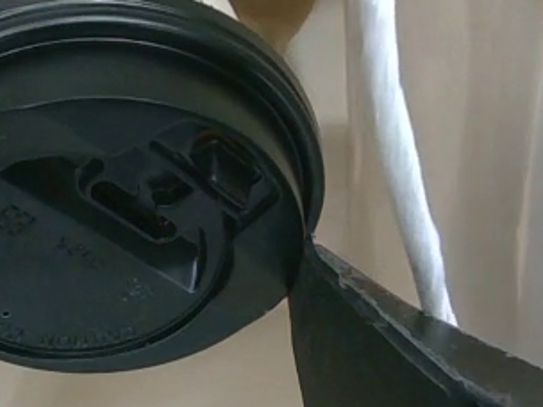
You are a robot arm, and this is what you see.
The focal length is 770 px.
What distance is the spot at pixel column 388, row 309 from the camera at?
That's 11.4 centimeters.
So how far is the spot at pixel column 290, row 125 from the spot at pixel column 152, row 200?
About 2.8 centimeters apart.
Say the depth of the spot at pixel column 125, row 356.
14.4 centimeters.
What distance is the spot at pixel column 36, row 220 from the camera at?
Roughly 12.6 centimeters from the viewpoint.
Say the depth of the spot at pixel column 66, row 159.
Roughly 12.1 centimeters from the viewpoint.
